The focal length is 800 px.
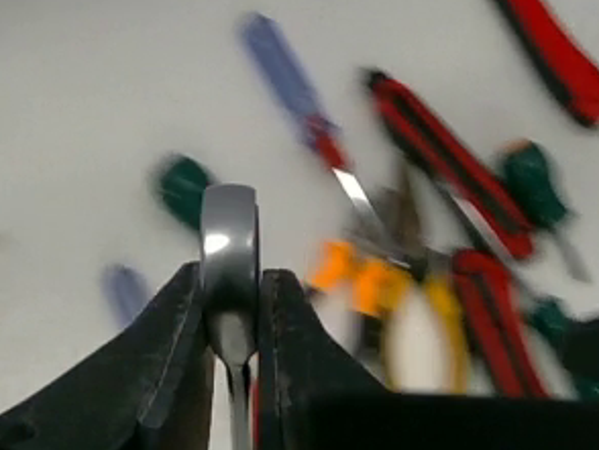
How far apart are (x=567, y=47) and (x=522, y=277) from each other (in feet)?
0.559

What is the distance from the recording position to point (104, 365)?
0.311ft

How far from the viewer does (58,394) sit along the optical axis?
0.281 feet

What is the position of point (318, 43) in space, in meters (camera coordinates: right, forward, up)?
(0.013, 0.553, 0.126)

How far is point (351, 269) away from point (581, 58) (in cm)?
22.8

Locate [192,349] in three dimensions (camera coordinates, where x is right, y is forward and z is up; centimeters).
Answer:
(-1.4, 10.7, -1.7)

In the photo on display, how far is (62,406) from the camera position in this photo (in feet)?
0.268

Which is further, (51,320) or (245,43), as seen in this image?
(245,43)

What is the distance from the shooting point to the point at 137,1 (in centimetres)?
54.1

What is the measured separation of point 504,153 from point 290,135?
0.467 ft

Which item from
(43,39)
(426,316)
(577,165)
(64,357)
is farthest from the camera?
(577,165)

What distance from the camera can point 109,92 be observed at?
0.514 m

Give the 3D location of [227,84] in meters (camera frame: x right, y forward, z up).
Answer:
(-0.049, 0.531, 0.094)

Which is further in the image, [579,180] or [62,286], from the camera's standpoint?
[579,180]

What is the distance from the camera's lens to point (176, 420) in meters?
0.095

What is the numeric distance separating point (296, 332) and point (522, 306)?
0.426 meters

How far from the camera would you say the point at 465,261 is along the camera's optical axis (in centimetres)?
50.6

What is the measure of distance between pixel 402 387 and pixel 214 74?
0.774 feet

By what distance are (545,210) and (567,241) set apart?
3.0cm

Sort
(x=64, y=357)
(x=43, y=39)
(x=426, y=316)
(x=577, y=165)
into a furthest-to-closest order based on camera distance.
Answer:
1. (x=577, y=165)
2. (x=43, y=39)
3. (x=426, y=316)
4. (x=64, y=357)

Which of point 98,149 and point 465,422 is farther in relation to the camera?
point 98,149

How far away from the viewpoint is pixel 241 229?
125mm

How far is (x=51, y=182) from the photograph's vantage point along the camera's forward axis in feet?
1.599
